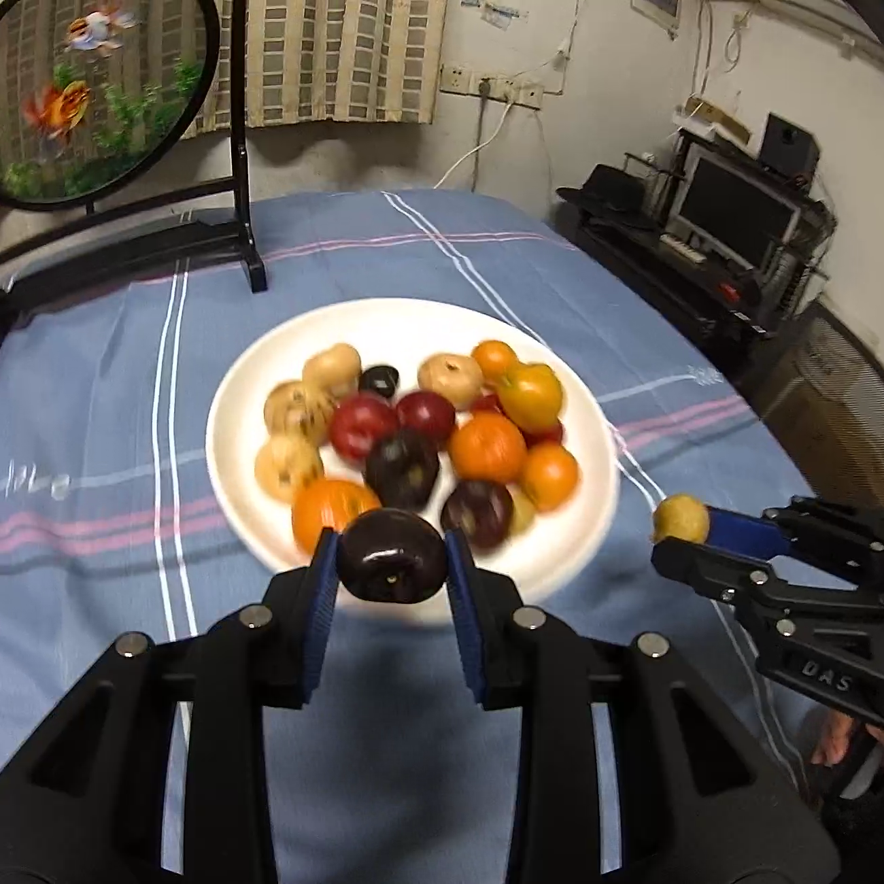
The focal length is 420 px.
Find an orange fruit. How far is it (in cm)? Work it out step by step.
Pixel: (486, 446)
Opposite edges: (448, 442), (526, 451)
Span in the image = √((526 − 448)² + (451 − 442)²) = 79 px
Actual span ≈ 4.6 cm
Depth = focal length × actual span / span in the image = 420 × 4.6 / 79 = 24.5 cm
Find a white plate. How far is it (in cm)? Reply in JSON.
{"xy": [399, 332], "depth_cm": 32.7}
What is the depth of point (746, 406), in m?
0.333
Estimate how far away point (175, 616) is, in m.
0.187
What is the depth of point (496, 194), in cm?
110.8
